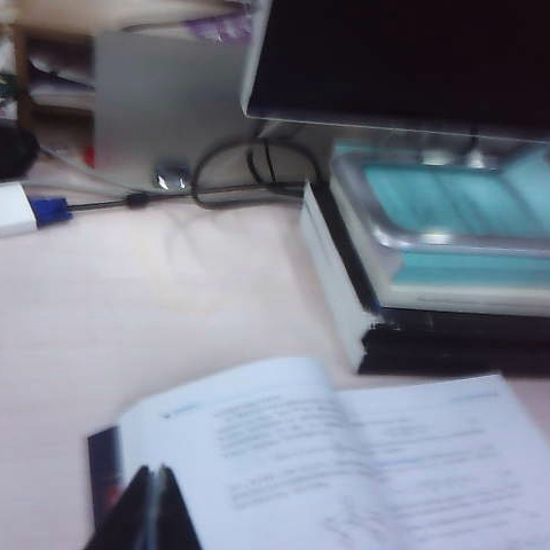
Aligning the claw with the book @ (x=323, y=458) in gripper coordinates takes 7.7 centimeters to the right and 16.3 centimeters down.
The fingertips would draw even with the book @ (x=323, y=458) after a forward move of 15.2 centimeters.
